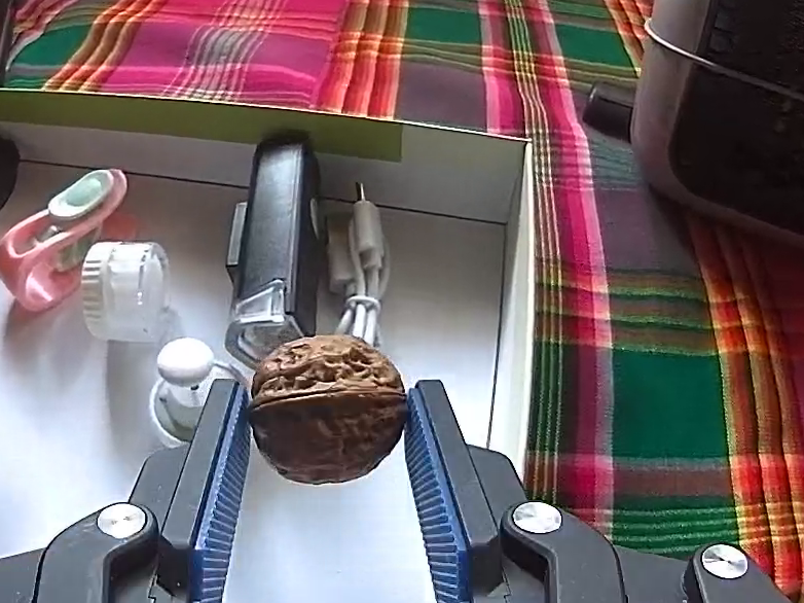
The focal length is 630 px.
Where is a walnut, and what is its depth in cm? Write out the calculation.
Position in the image: (327, 401)
Edge pixels: (252, 409), (406, 409)
Span in pixels = 406 - 252 = 154 px
Physical span ~ 2.8 cm
Distance = focal length * physical span / span in pixels = 630 * 2.8 / 154 = 11.5 cm
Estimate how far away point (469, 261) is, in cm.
18.7
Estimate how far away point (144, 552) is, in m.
0.075
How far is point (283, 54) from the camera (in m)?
0.270
